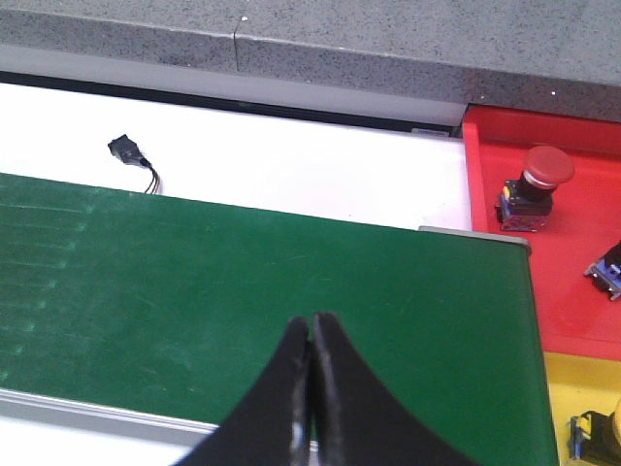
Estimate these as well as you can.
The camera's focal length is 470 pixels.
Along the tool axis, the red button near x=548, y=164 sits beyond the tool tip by twenty-five centimetres.
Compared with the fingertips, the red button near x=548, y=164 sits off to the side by eighteen centimetres right.
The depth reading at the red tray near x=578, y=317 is thirty-seven centimetres.
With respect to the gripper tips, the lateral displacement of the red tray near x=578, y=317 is twenty centimetres right.
